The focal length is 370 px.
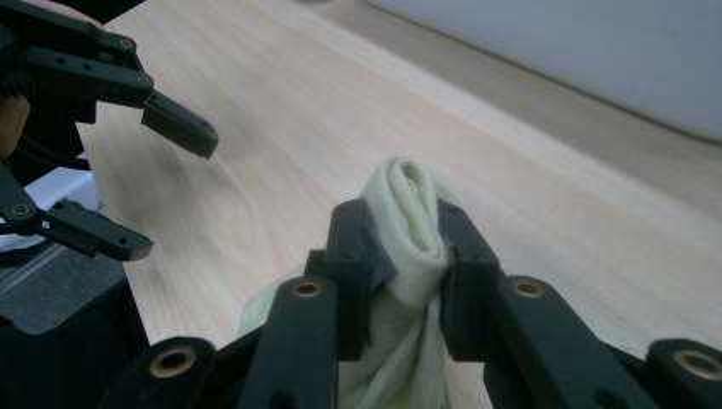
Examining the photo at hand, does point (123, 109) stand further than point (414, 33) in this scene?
Yes

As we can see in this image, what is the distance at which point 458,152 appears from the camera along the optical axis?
0.603ft

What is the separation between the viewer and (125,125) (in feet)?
0.956

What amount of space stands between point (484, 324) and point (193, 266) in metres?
0.164

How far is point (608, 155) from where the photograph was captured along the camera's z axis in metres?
0.160

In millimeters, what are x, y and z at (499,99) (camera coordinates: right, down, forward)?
(74, -55, 195)

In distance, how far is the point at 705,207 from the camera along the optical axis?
0.450 feet

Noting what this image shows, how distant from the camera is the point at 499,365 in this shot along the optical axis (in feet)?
0.223

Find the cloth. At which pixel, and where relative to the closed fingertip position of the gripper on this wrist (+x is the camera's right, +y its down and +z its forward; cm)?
(409,256), offset (0.2, 0.5, -3.3)

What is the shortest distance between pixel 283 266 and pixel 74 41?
5.81 inches

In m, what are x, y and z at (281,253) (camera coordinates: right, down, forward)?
(-0.039, 0.024, 0.182)

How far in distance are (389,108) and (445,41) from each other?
2.47 inches

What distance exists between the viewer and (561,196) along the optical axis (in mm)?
156

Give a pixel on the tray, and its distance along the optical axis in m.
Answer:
[588, 51], 0.165 m

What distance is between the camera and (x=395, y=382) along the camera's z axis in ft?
0.277

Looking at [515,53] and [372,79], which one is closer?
[515,53]

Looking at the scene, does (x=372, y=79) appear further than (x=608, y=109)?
Yes

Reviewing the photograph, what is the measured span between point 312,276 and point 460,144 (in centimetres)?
13.8

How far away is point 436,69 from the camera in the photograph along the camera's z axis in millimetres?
222
